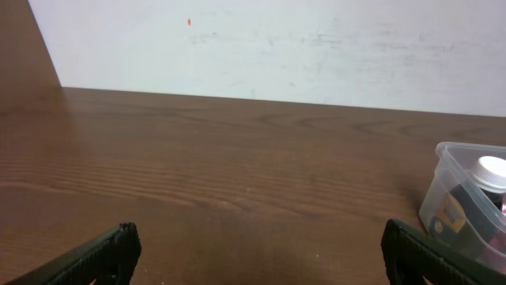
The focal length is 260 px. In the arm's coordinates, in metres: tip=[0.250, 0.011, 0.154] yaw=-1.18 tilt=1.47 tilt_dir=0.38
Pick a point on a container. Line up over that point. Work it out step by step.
Container: pixel (462, 220)
Spot straight below the gripper: below the image
Error right in the image ≈ 0.204 m
Error up in the image ≈ 0.103 m
Image right, in the arm's axes = (cos(yaw), sin(yaw)) = (cos(-1.18), sin(-1.18)) = (0.381, -0.925)
Image up, in the arm's axes = (-sin(yaw), cos(yaw)) = (0.925, 0.381)
Move = error right × image right + error up × image up = 0.204 × (0.381, -0.925) + 0.103 × (0.925, 0.381) = (0.173, -0.149) m
Target = tip + move = (0.250, 0.011) + (0.173, -0.149) = (0.423, -0.138) m
Length of the move = √(0.173² + (-0.149)²) = 0.228 m
Lined up before the move (within 0.02 m)? 0.228 ≥ 0.02, so no
